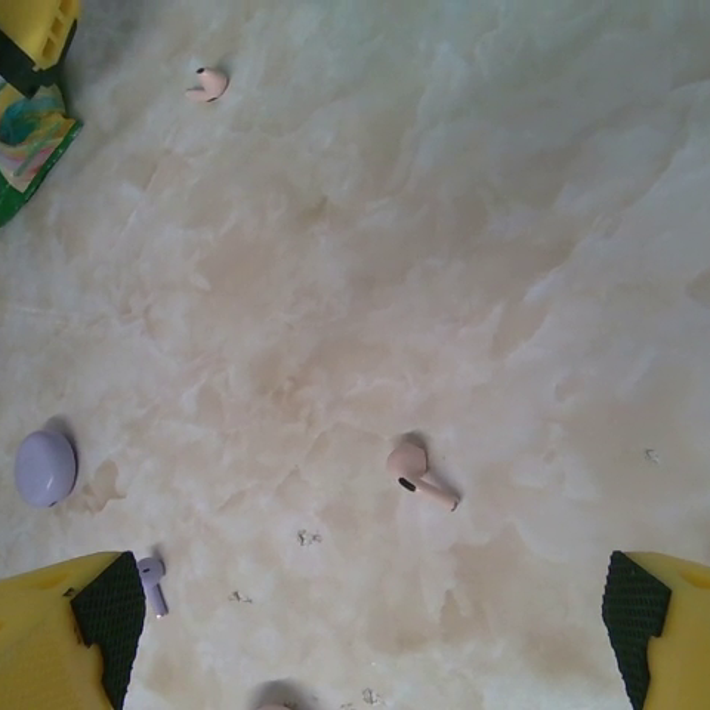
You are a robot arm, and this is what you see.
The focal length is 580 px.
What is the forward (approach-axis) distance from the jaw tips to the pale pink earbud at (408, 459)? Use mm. 123 millimetres
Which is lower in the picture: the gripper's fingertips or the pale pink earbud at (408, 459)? the gripper's fingertips
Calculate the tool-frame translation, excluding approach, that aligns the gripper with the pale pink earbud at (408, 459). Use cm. right 1.5 centimetres, down 6.4 centimetres
